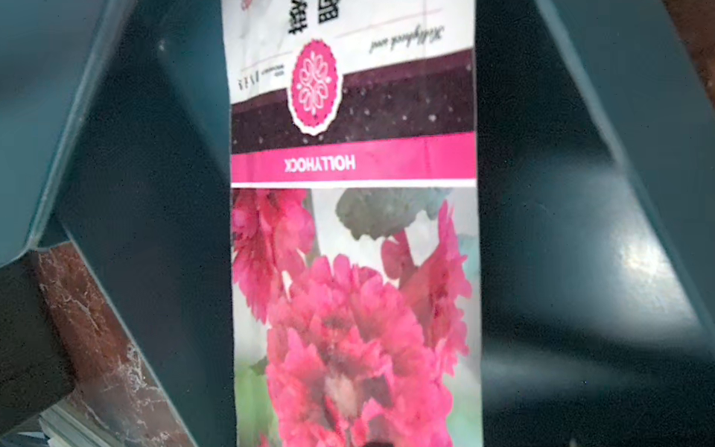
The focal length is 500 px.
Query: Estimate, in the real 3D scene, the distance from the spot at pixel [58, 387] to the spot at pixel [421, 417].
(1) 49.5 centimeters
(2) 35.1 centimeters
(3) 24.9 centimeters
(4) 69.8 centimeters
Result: (1)
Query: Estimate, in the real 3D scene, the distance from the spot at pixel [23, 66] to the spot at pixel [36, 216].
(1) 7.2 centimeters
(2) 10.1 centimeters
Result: (1)
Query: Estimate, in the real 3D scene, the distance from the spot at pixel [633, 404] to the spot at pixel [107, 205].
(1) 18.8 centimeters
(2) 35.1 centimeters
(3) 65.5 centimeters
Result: (1)
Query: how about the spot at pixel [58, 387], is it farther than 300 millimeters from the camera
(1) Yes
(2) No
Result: (1)
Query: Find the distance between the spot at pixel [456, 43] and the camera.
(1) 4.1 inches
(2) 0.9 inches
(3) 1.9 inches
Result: (1)
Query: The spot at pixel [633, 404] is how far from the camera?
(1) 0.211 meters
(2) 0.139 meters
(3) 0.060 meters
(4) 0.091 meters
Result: (2)
